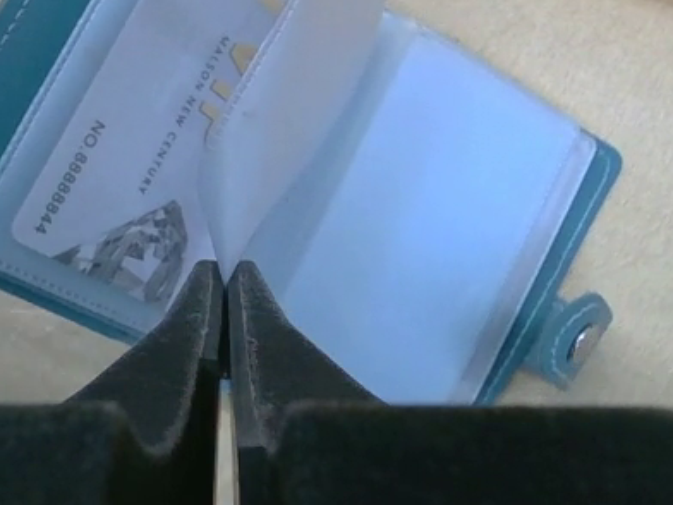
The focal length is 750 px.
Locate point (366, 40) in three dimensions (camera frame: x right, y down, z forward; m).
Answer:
(0.007, -0.053, 0.187)

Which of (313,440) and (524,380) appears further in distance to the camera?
(524,380)

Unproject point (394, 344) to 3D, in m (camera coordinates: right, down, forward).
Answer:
(0.014, 0.023, 0.195)

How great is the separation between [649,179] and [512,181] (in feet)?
0.135

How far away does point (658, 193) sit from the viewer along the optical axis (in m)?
0.212

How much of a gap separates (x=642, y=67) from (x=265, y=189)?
0.118 m

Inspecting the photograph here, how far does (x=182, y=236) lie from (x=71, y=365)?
68mm

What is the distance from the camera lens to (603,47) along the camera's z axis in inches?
8.30

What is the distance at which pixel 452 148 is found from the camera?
0.641 feet

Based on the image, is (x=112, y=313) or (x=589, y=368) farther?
(x=589, y=368)

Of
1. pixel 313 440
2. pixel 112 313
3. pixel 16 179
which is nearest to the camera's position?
pixel 313 440

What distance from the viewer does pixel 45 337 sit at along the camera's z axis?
0.689 feet

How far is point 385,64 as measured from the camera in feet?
0.633

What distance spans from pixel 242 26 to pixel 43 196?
60 mm

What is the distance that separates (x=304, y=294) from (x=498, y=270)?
5.0cm

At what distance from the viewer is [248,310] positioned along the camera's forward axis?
4.44 inches

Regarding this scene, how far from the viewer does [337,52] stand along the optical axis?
0.580 feet

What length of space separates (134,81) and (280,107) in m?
0.032

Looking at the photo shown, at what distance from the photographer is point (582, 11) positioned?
21.1 cm

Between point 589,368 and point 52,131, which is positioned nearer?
point 52,131

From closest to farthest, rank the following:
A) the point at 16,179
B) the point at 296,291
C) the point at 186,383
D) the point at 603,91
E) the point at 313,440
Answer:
the point at 313,440 → the point at 186,383 → the point at 16,179 → the point at 296,291 → the point at 603,91

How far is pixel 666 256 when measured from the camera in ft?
0.696

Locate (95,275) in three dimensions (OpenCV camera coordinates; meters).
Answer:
(-0.053, 0.005, 0.159)
